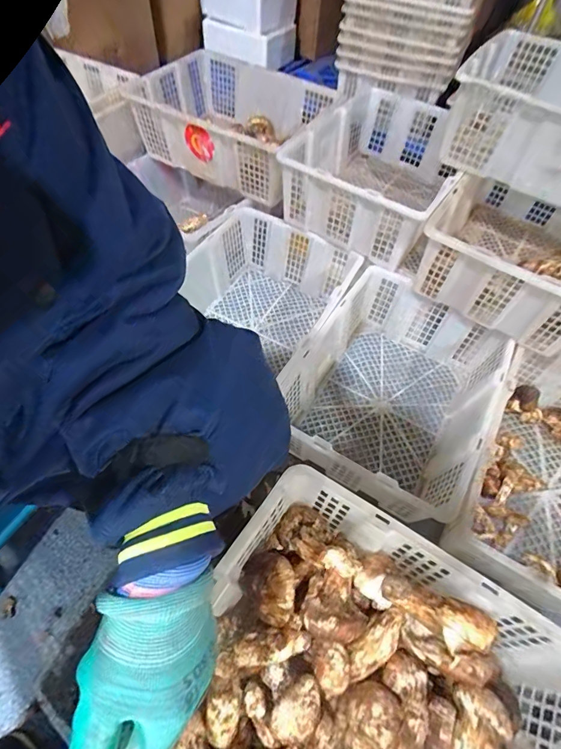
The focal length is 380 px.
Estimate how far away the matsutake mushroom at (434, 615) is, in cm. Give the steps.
Edge pixels: (381, 589), (495, 642)
Physical size ~ 12.8 cm
Apparent size = sqrt((495 - 381)**2 + (642 - 589)**2) = 126 px
Depth = focal length * physical size / apparent size = 380 * 12.8 / 126 = 38.6 cm
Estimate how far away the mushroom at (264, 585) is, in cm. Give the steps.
Edge pixels: (273, 550), (273, 627)
Physical size ~ 8.3 cm
Apparent size = 627 - 550 = 77 px
Depth = focal length * physical size / apparent size = 380 * 8.3 / 77 = 41.0 cm
